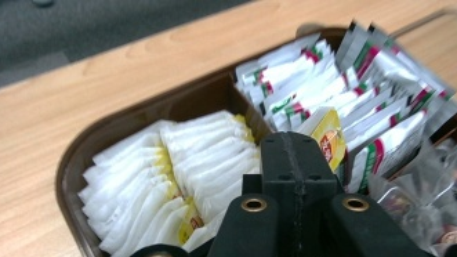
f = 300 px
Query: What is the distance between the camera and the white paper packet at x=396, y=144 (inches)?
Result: 7.6
